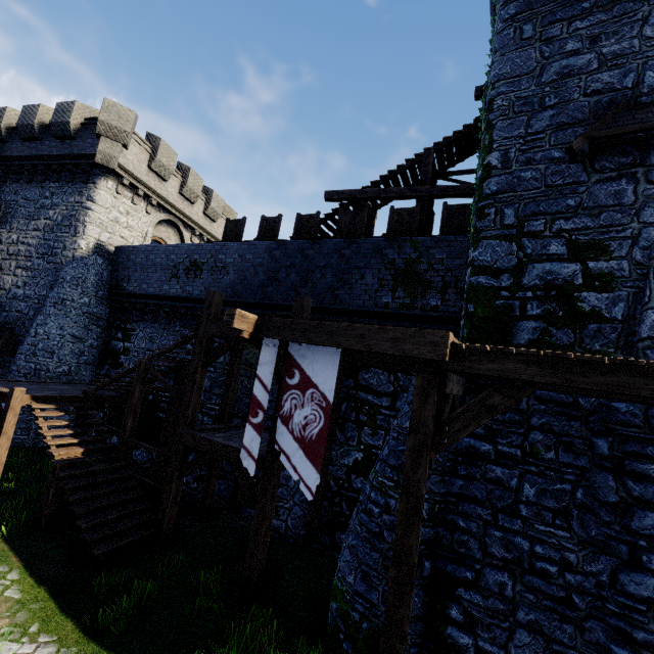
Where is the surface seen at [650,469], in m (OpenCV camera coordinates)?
(5.10, 2.25, 5.16)

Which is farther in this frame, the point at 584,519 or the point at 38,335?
the point at 38,335

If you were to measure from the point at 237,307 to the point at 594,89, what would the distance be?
1214 cm

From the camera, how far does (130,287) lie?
1628 cm

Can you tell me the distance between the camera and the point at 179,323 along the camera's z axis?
14.8 m

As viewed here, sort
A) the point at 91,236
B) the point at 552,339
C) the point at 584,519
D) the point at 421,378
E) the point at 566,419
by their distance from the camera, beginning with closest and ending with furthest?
1. the point at 421,378
2. the point at 584,519
3. the point at 566,419
4. the point at 552,339
5. the point at 91,236

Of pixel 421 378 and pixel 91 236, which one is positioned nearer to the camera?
pixel 421 378

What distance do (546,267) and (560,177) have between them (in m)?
2.06

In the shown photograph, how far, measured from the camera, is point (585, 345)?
6.31 meters

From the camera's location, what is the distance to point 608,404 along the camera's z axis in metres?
5.73

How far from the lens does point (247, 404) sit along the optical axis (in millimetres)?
12633

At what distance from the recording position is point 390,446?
22.8 ft

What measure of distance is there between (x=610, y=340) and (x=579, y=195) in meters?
3.10

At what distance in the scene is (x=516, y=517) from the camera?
5.72 metres

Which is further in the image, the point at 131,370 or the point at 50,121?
the point at 50,121

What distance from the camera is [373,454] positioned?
1030cm

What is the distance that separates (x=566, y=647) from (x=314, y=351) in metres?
5.93

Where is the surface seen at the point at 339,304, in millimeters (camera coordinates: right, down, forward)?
(440, -793, 11273)

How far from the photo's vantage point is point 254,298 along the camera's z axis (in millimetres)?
12867

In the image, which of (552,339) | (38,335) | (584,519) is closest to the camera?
(584,519)

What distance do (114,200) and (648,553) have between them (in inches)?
886

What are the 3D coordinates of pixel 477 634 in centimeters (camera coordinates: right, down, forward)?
(247, 503, 535)

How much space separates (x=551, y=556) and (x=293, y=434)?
15.3ft
